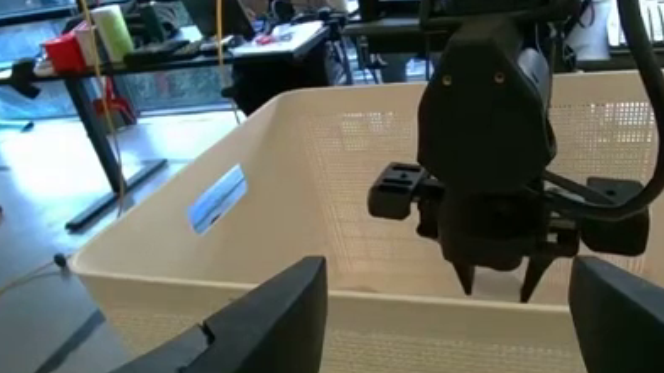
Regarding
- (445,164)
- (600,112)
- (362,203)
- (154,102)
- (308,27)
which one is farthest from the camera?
(154,102)

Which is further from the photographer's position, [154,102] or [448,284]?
[154,102]

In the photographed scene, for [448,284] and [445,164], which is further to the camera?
[448,284]

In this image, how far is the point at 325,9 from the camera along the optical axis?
2443mm

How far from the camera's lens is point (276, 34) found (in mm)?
2189

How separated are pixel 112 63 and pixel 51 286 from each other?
96.8cm

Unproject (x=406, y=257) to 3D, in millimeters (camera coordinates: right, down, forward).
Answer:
(80, 76, 579)

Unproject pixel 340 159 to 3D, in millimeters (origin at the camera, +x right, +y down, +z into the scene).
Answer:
(10, -27, 553)

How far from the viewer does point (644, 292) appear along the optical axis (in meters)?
0.08

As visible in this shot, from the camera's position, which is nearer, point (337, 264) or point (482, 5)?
point (482, 5)

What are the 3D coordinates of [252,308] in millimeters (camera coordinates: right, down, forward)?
(-11, 18, 82)

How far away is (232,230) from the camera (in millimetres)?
454

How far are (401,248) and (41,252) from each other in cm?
255.7

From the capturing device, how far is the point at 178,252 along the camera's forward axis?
0.39m

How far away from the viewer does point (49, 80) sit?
2418 millimetres

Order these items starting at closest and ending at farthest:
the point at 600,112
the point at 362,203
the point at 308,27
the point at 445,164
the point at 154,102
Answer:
the point at 445,164
the point at 600,112
the point at 362,203
the point at 308,27
the point at 154,102

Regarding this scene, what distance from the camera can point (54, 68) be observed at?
2388mm

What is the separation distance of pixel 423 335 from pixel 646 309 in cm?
17.3

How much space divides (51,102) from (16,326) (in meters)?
2.58

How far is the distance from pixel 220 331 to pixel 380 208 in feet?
1.02

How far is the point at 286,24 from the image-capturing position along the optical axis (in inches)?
91.66

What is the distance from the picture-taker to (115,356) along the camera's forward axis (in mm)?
1930

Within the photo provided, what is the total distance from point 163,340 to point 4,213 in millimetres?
3298
